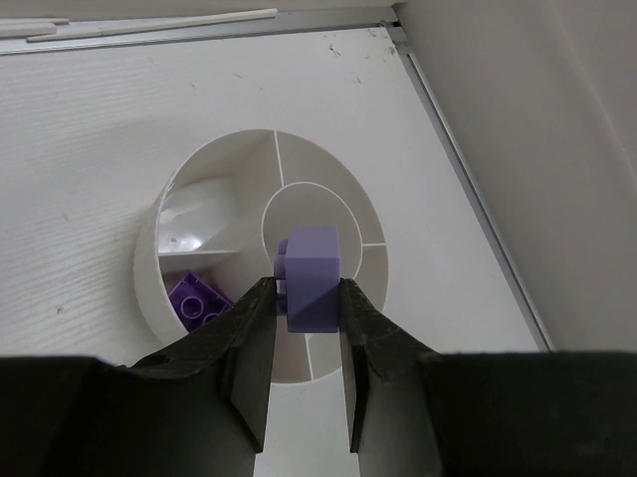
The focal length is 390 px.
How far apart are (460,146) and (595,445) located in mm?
593

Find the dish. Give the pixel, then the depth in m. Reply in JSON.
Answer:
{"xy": [147, 273], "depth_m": 0.193}

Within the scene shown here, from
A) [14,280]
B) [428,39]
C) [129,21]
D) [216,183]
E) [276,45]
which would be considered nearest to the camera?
[14,280]

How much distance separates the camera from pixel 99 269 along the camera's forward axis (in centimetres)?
24.7

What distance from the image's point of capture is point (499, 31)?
0.484m

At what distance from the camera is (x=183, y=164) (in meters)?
0.192

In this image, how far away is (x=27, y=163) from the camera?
0.784 feet

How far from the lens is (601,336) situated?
1.748 feet

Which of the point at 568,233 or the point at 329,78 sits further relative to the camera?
the point at 568,233

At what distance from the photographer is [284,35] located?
1.265 feet

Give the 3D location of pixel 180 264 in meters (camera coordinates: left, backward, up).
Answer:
(0.073, -0.200, -0.011)

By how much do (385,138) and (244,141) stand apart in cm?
24.5

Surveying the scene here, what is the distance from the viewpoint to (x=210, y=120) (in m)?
0.317

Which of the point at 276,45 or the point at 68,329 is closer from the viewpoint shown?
the point at 68,329

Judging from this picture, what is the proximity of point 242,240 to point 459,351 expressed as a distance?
1.056 ft

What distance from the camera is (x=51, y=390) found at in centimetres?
3.2

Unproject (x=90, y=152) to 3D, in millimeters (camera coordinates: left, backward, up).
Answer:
(156, -260, 62)

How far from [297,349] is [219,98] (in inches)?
8.83
